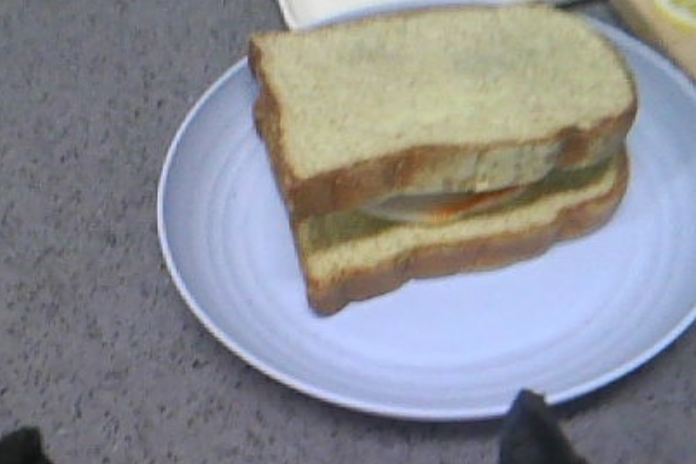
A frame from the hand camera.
**Is the sandwich more than 7 cm in width? Reply YES or NO.**
YES

**Tell me the distance from the camera to the sandwich. Answer in a sentence.**
The sandwich sits about 29.9 cm away.

